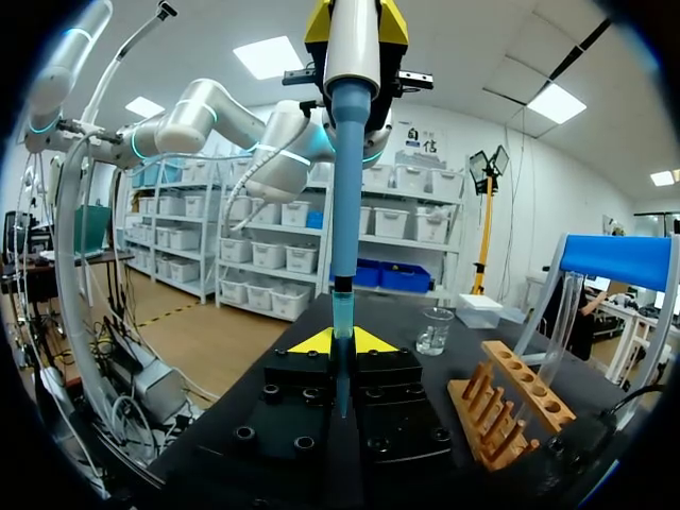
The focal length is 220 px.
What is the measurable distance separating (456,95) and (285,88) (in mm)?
2021

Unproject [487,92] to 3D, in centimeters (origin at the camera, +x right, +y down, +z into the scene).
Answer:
(151.4, -164.7, 158.4)

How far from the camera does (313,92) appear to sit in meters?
2.29

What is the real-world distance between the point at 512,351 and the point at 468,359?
0.14 m

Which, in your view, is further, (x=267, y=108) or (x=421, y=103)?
(x=267, y=108)

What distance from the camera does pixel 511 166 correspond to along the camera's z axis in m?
2.07

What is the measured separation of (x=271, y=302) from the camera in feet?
6.59

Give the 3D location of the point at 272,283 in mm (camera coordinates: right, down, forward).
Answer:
(-744, 362, 2220)

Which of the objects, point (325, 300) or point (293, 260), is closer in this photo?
point (325, 300)

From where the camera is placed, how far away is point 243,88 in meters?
2.12

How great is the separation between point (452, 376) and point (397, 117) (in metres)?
2.67

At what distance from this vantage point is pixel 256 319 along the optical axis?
2.06 meters

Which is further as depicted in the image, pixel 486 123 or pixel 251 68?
pixel 486 123

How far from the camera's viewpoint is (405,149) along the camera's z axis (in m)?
2.27

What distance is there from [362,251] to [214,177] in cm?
187.5

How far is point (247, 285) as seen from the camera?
6.710 ft

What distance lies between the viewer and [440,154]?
2.22m

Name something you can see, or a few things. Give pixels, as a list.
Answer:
- beaker (434,332)
- test tube (561,329)
